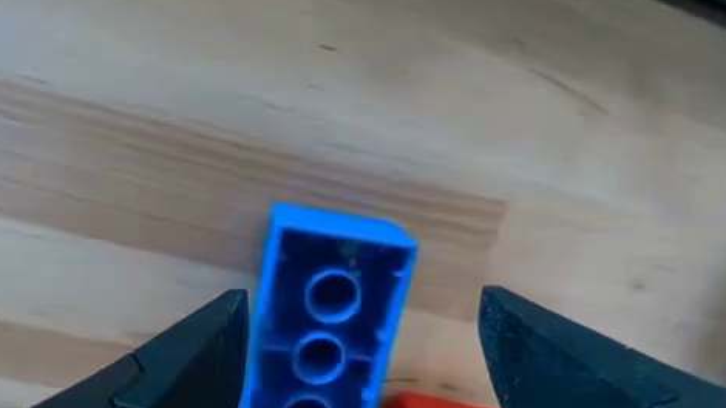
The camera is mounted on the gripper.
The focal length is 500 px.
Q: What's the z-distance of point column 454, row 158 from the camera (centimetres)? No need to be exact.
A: 14 centimetres.
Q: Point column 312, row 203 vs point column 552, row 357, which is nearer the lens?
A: Point column 552, row 357.
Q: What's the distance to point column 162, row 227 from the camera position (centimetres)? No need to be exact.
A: 13 centimetres.
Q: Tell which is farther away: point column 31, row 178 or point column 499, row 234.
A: Point column 499, row 234.
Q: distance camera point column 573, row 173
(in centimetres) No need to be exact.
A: 15 centimetres.
